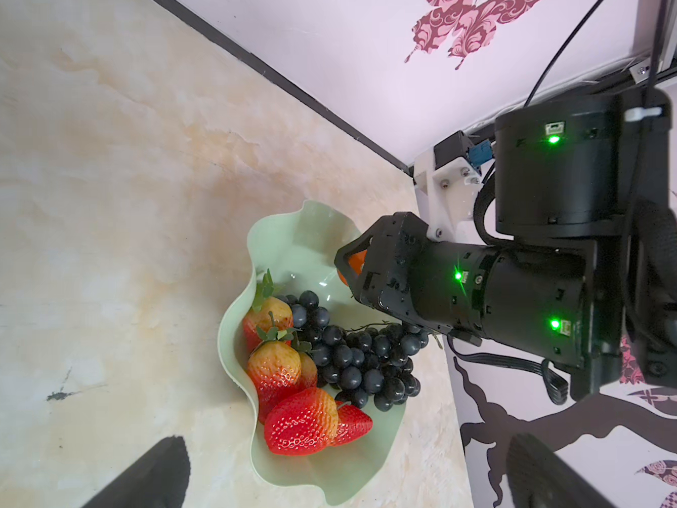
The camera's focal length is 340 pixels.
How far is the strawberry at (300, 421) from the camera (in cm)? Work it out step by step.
Real size ≈ 4.0 cm
Opposite edges: (289, 397), (314, 452)
Size in pixels = √((314 - 289)² + (452 - 397)²) = 60 px
Depth = focal length · real size / size in pixels = 340 · 4.0 / 60 = 22.7 cm
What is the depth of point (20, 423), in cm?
17.0
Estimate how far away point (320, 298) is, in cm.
36.7
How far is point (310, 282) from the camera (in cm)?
35.9
